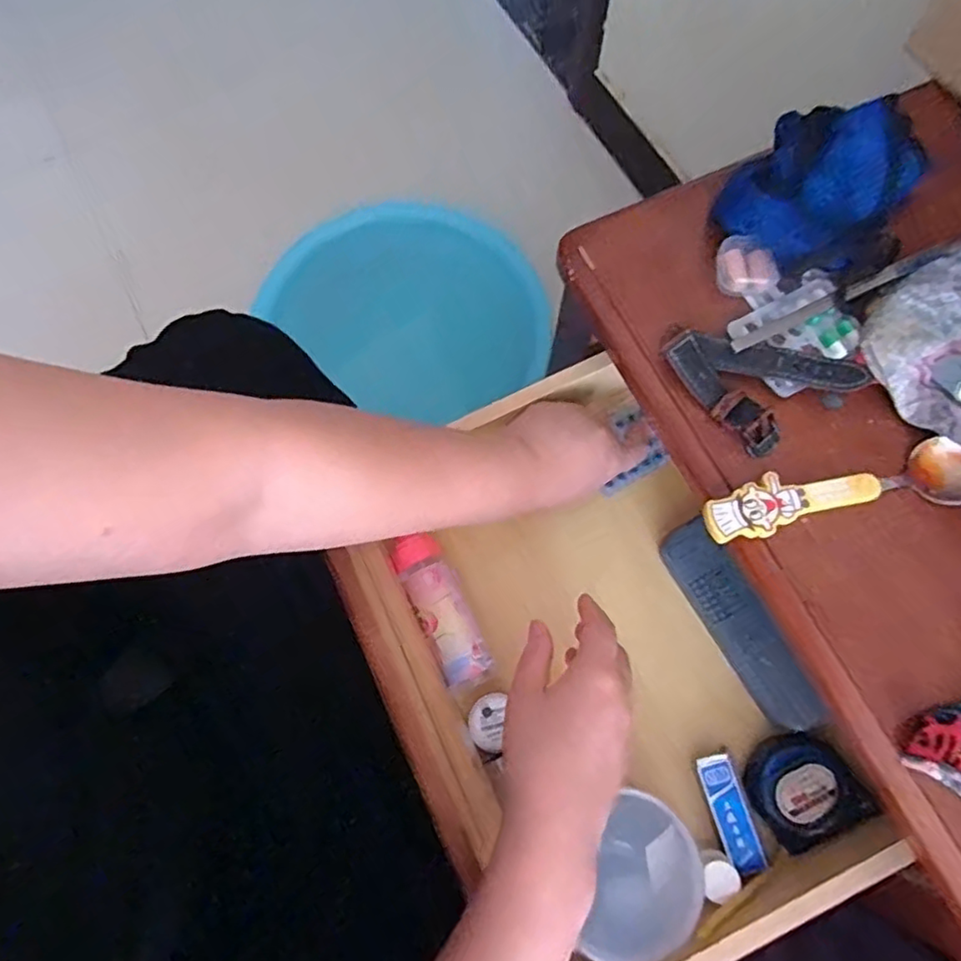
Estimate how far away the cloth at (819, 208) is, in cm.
37.9
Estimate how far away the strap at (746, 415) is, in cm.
37.6
